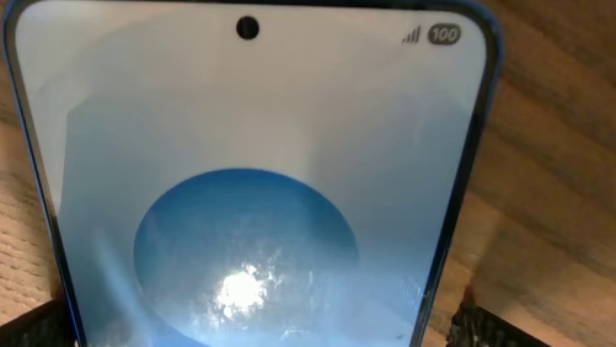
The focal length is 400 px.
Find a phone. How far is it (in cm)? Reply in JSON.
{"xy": [252, 119], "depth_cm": 6.9}
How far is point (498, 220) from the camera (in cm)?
8.3
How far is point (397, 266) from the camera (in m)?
0.082
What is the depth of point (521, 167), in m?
0.077
